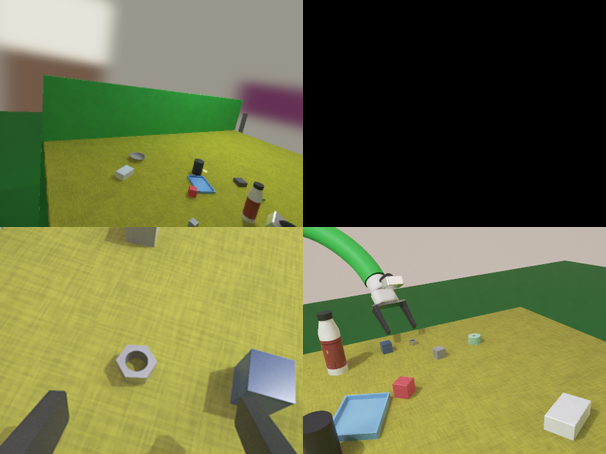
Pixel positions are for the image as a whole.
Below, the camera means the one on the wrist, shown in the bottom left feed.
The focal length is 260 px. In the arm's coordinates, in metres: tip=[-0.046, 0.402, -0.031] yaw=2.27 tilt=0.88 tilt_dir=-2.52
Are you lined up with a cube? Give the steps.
Cube: at (265, 381)
Spot straight below the gripper: (147, 423)
Offset right in the picture ≈ 0.057 m
Offset up in the picture ≈ 0.019 m
Picture right, in the arm's axes = (cos(yaw), sin(yaw)) = (cos(2.27), sin(2.27)) = (-0.644, 0.765)
Picture up, in the arm's axes = (-sin(yaw), cos(yaw)) = (-0.765, -0.644)
Move = offset right * picture right + offset up * picture up = 0.057 * (-0.644, 0.765) + 0.019 * (-0.765, -0.644) = (-0.051, 0.031) m
Target = tip + move = (-0.046, 0.402) + (-0.051, 0.031) = (-0.097, 0.433) m
Length of the move = sqrt((-0.051)^2 + 0.031^2) = 0.060 m
Lined up (within 0.02 m)? 0.060 >= 0.02, so no
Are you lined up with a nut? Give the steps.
Nut: at (139, 354)
Spot straight below the gripper: (147, 423)
Offset right in the picture ≈ -0.006 m
Offset up in the picture ≈ 0.038 m
Picture right, in the arm's axes = (cos(yaw), sin(yaw)) = (cos(2.27), sin(2.27)) = (-0.644, 0.765)
Picture up, in the arm's axes = (-sin(yaw), cos(yaw)) = (-0.765, -0.644)
Move = offset right * picture right + offset up * picture up = -0.006 * (-0.644, 0.765) + 0.038 * (-0.765, -0.644) = (-0.025, -0.029) m
Target = tip + move = (-0.046, 0.402) + (-0.025, -0.029) = (-0.071, 0.373) m
Length of the move = sqrt((-0.025)^2 + (-0.029)^2) = 0.038 m
Lined up (within 0.02 m)? 0.038 >= 0.02, so no
